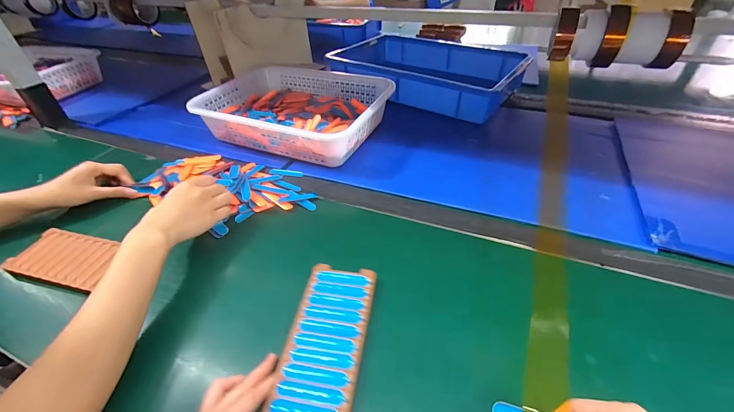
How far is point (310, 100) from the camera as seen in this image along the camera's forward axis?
736 mm

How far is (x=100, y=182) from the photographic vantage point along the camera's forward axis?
21.90 inches

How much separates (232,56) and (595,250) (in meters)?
0.818

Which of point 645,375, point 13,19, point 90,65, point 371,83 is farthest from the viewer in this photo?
point 13,19

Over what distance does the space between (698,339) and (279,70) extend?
838mm

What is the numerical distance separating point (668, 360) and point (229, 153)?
0.699 m

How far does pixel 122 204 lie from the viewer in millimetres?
532

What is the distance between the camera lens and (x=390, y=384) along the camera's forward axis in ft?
1.044

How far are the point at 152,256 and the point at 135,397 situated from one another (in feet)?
0.453

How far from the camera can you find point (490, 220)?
1.529ft

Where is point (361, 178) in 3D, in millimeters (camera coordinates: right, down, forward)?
(-9, -48, 565)

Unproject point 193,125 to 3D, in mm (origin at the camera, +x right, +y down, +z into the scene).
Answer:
(-410, -189, 769)

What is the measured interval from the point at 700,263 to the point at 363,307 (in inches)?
16.57

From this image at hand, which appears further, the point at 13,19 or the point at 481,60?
the point at 13,19

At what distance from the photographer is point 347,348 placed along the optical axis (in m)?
0.326

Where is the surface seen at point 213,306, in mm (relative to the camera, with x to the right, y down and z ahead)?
(-181, 119, 385)

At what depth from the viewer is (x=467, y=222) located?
1.531ft

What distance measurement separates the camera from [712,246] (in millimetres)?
422

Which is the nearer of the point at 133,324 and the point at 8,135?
the point at 133,324

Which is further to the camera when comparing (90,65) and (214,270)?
(90,65)

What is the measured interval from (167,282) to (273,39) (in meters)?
0.674

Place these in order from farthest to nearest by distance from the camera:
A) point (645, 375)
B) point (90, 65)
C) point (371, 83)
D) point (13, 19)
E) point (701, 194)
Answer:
point (13, 19)
point (90, 65)
point (371, 83)
point (701, 194)
point (645, 375)

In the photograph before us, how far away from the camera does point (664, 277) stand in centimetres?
38.3
